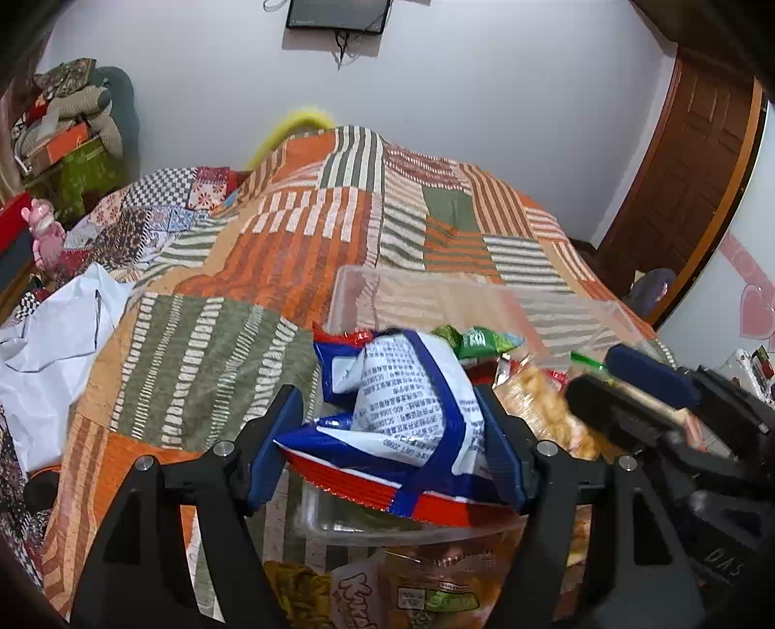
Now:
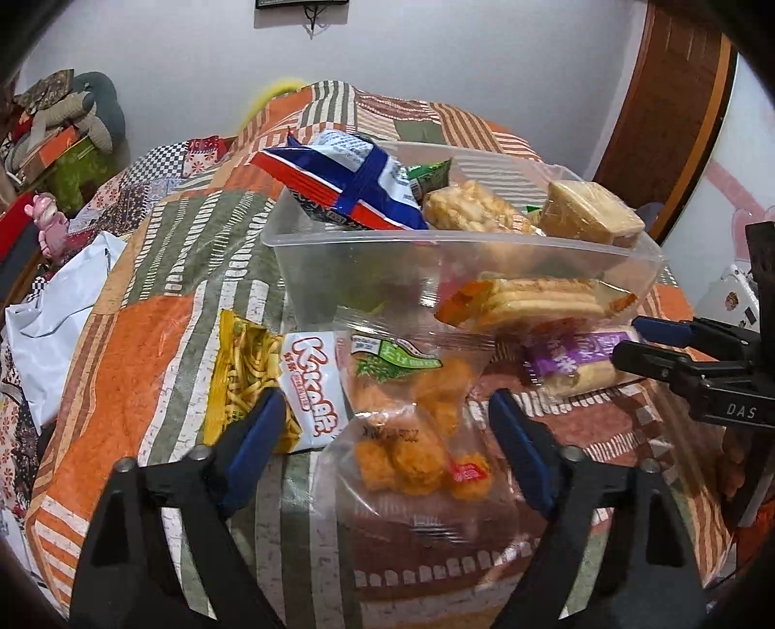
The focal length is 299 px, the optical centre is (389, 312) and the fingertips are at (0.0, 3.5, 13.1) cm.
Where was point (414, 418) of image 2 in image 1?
out of view
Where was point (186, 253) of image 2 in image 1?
[183, 392]
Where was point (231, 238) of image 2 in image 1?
[237, 387]
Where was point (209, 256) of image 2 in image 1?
[211, 408]
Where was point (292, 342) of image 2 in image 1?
[338, 581]
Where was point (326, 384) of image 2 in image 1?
[371, 611]
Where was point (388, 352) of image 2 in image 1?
[432, 602]
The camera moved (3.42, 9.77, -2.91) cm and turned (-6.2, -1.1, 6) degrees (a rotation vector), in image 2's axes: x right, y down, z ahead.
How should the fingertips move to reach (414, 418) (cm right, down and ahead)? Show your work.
Same point in image 1: out of view, so can't triangulate
Depth ≈ 10.3 cm
Right of the camera ≈ 0.9 cm
Down from the camera ≈ 3.8 cm
From the fingertips = (right, down, depth) − fingertips = (0.9, 3.8, 10.3) − (0.0, 3.5, 13.1) = (0.9, 0.3, -2.8) cm
Between the fingers? maybe
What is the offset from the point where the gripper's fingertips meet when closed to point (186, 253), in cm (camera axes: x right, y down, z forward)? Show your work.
Same point in image 1: (183, 392)
Lens distortion: too large to triangulate
Depth ≈ 19.3 cm
Right of the camera ≈ -16.1 cm
Down from the camera ≈ -4.7 cm
From the fingertips = (right, down, depth) − fingertips = (-16.1, -4.7, 19.3) − (0.0, 3.5, 13.1) = (-16.1, -8.2, 6.2) cm
Between the fingers? no
